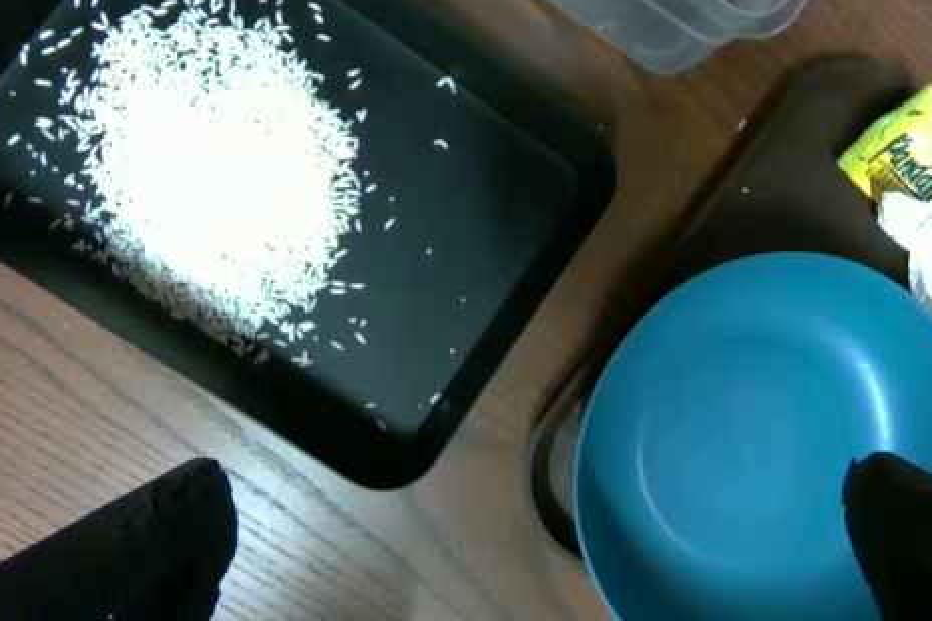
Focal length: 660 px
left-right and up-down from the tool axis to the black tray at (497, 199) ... left: 0.018 metres; down: 0.043 metres
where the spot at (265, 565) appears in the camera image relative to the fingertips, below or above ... below
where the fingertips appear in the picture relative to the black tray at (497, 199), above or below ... below
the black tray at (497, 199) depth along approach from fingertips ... 0.235 metres
